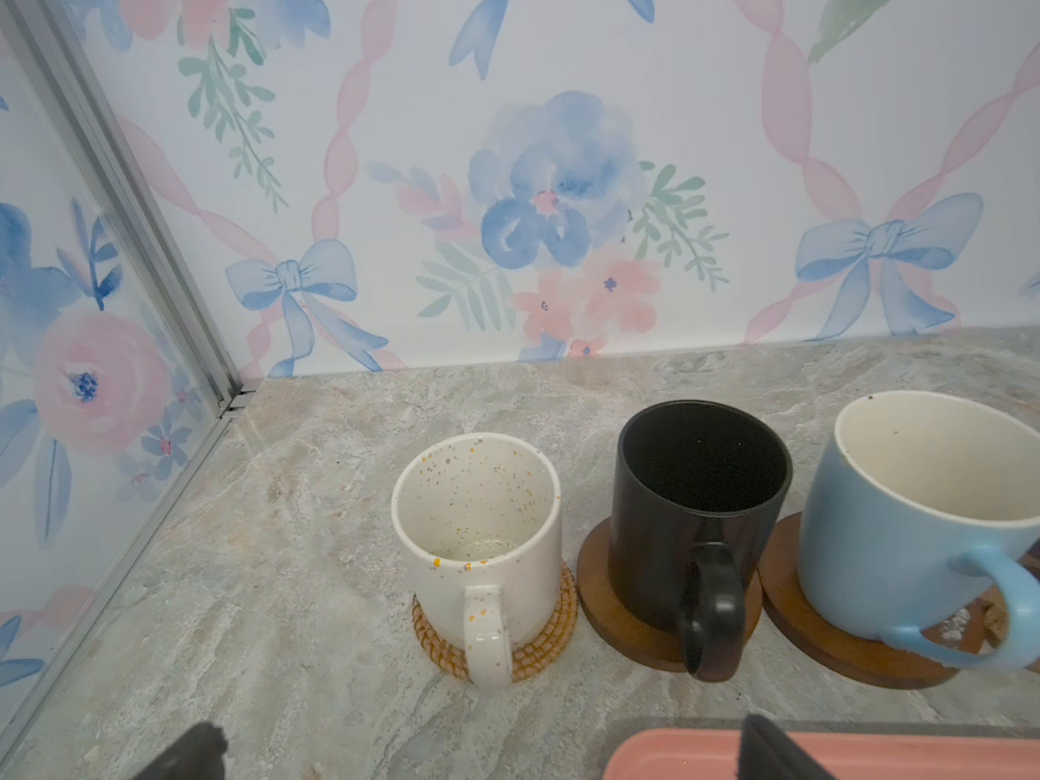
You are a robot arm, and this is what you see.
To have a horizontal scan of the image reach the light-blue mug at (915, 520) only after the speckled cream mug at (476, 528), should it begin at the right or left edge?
Left.
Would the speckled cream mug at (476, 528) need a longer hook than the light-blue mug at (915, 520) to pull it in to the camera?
Yes.
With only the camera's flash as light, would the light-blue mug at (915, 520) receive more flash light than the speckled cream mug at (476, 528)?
Yes.
